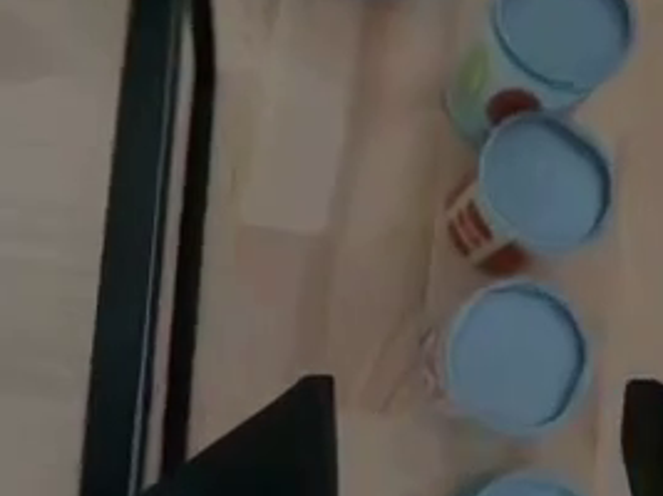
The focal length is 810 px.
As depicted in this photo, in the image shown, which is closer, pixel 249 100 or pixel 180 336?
pixel 180 336

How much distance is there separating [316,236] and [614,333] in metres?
0.158

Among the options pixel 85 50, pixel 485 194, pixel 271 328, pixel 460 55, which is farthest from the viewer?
pixel 460 55

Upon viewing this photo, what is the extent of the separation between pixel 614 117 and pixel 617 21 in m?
0.089

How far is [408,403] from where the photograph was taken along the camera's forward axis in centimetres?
37.2

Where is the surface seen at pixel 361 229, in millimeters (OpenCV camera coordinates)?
(15, -9, 390)

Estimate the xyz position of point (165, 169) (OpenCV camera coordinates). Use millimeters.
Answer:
(-39, -19, 201)

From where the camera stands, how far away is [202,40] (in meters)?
0.400

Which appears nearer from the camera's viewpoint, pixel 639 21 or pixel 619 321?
pixel 619 321

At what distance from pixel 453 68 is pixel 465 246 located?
9.9 centimetres

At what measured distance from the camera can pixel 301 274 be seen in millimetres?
381

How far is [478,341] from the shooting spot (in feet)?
1.081

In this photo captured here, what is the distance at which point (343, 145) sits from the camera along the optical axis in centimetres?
40.0

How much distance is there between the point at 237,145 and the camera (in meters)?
0.393

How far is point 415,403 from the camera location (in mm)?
373

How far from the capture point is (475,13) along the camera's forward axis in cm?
42.8

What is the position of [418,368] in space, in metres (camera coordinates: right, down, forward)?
(0.042, 0.057, 0.375)

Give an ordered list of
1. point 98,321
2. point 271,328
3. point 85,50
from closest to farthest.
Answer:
1. point 98,321
2. point 85,50
3. point 271,328

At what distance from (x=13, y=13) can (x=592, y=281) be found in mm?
286

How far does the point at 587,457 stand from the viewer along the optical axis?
0.376 m

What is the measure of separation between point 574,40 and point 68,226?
22.6 centimetres

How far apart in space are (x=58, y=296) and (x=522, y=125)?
8.59 inches

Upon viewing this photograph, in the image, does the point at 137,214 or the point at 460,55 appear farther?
the point at 460,55
